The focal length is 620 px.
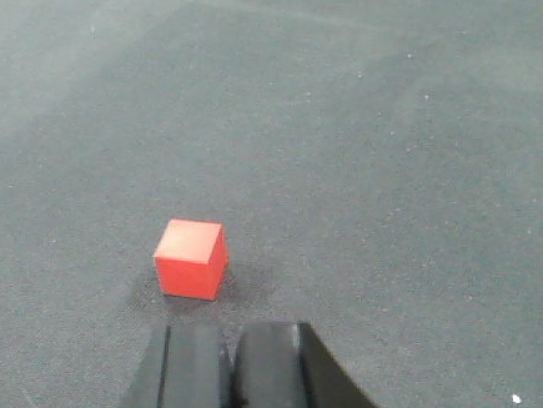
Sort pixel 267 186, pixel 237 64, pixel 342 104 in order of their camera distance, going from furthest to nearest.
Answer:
pixel 237 64
pixel 342 104
pixel 267 186

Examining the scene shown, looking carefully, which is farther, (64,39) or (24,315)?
(64,39)

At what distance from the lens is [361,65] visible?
580 mm

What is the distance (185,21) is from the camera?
67.4 cm

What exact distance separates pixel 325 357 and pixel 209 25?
0.60 m

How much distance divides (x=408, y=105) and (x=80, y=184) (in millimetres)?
278

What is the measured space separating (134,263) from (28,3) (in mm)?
490

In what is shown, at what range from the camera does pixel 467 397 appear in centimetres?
32.7

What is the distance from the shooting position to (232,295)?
386 mm

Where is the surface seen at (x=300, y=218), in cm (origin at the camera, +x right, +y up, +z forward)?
(2.0, -1.0, 43.3)

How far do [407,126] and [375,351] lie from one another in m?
0.22

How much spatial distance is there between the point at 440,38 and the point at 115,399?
0.45m

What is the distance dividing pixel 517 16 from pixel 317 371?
2.010 feet

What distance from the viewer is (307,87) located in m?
0.56

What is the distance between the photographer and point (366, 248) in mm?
408

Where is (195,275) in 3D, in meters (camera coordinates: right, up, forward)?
(-0.046, -0.043, 0.372)

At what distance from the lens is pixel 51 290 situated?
0.40m

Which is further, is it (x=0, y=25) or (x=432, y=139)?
(x=0, y=25)

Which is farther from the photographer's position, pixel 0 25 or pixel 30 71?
pixel 0 25

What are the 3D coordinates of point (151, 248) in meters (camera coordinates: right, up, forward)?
(-0.082, -0.031, 0.419)

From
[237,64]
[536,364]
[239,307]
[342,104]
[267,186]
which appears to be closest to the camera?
[536,364]

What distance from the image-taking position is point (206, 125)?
525mm

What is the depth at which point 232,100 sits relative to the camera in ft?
1.80
